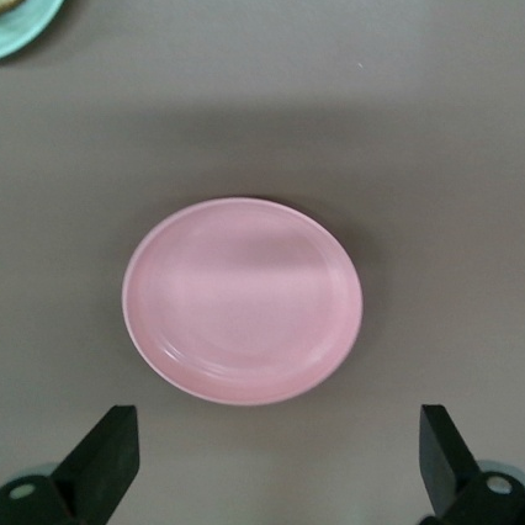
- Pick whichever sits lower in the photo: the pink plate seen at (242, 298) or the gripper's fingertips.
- The gripper's fingertips.
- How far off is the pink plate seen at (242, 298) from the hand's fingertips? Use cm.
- 26.3 cm.
